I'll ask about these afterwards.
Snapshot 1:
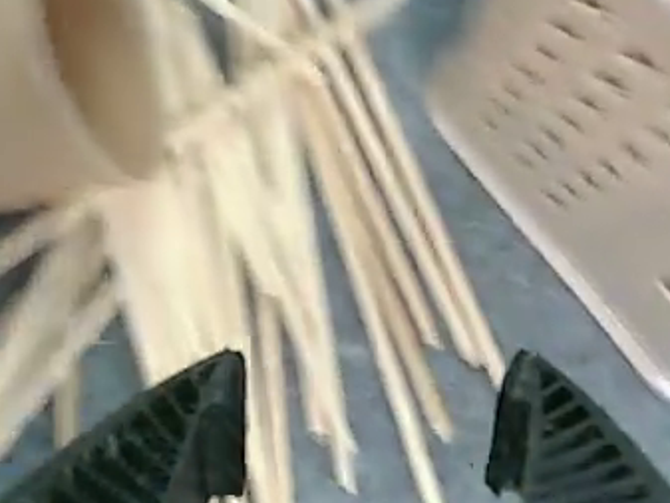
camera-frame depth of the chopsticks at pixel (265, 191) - 12 in
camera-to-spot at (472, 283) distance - 12 in
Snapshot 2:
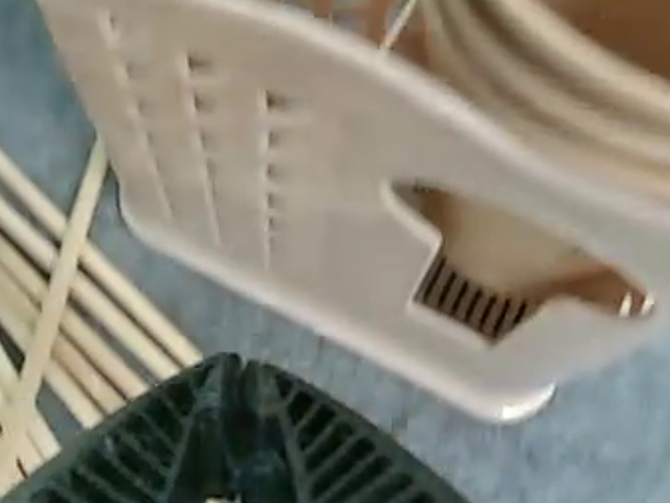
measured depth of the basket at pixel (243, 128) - 6 in
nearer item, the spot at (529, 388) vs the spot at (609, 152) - the spot at (609, 152)
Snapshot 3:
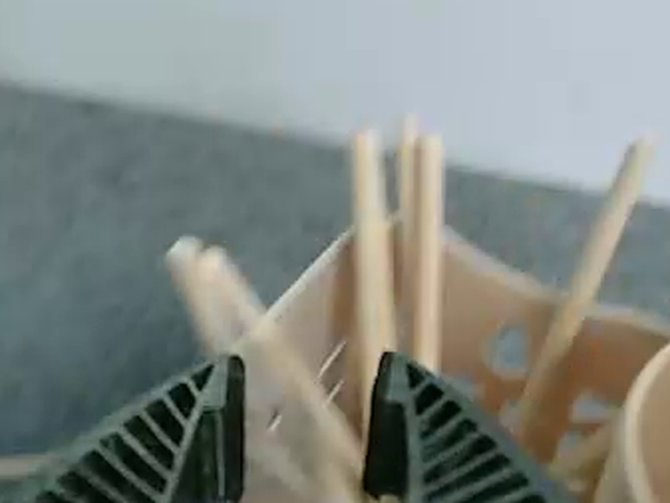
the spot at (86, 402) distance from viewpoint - 14 in
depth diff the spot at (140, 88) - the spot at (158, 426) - 16 in
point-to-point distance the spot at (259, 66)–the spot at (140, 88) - 3 in
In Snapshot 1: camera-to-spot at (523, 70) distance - 9 in
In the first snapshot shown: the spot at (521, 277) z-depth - 12 in
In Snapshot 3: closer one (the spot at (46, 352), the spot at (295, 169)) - the spot at (46, 352)
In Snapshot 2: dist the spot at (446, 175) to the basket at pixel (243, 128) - 2 in
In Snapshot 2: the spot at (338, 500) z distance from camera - 4 in
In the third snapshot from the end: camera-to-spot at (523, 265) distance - 12 in
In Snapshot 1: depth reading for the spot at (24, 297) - 11 in
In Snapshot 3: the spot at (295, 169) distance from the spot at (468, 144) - 4 in
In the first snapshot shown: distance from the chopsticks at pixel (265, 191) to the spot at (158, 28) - 3 in
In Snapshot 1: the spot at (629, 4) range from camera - 7 in
